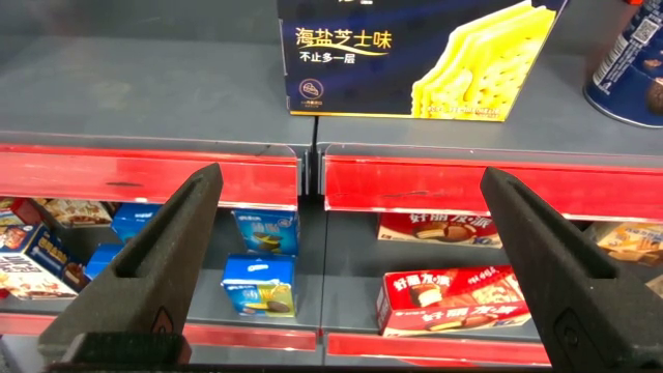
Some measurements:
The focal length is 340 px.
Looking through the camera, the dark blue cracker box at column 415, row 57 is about 21.4 centimeters away.
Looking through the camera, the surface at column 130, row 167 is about 23.7 centimeters away.
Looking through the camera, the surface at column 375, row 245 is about 62.9 centimeters away.
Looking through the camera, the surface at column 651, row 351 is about 6.2 centimeters away.
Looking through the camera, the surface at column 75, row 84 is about 28.1 centimeters away.
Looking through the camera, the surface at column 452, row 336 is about 52.8 centimeters away.
